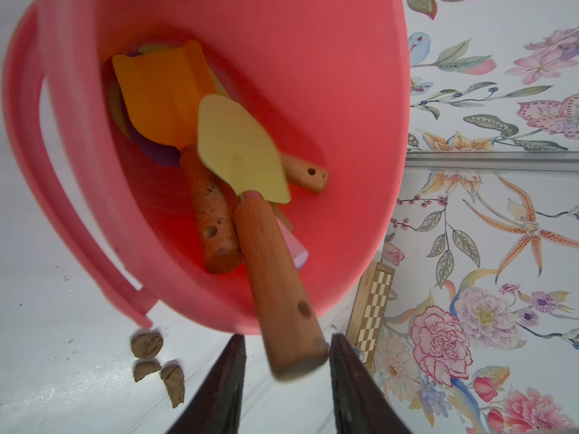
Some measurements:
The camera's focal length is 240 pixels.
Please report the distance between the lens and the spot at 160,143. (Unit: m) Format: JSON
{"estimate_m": 0.187}
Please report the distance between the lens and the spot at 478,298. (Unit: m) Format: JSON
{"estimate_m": 0.560}
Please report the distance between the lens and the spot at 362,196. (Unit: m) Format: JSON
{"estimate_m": 0.205}
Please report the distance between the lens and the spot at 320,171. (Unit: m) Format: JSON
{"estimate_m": 0.213}
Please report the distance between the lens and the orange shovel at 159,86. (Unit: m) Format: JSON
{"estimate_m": 0.188}
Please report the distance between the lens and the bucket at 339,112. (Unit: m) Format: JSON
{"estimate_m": 0.212}
